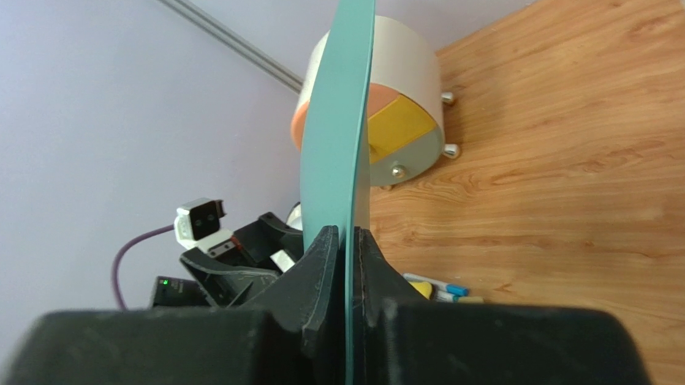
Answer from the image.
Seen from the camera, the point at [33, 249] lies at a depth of 74.7 cm.
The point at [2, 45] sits 74.4 cm from the camera.
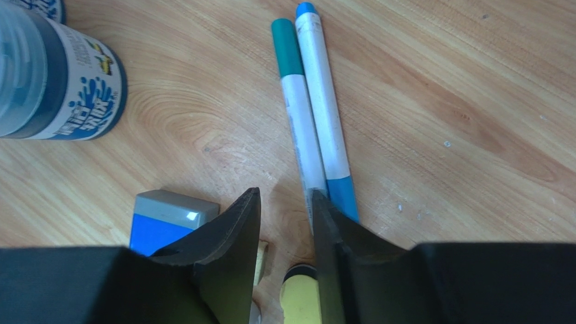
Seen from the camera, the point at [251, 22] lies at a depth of 16.8 cm.
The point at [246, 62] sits 17.0 cm from the camera.
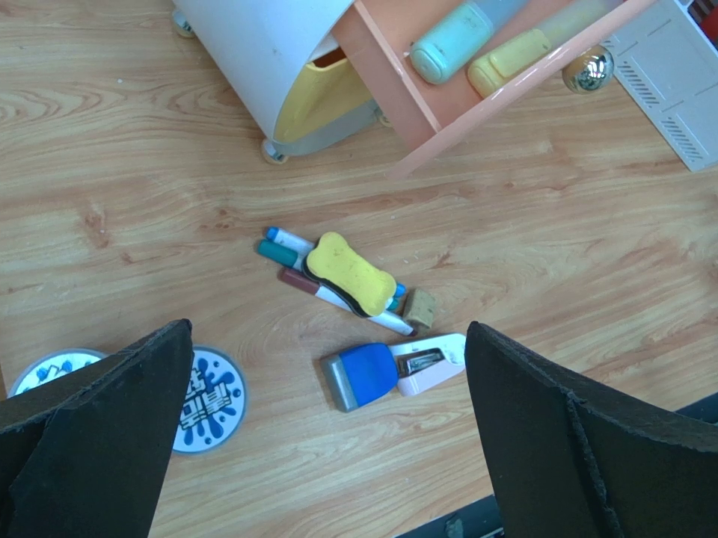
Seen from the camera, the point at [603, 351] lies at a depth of 48.7 cm.
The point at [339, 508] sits 36.7 cm from the camera.
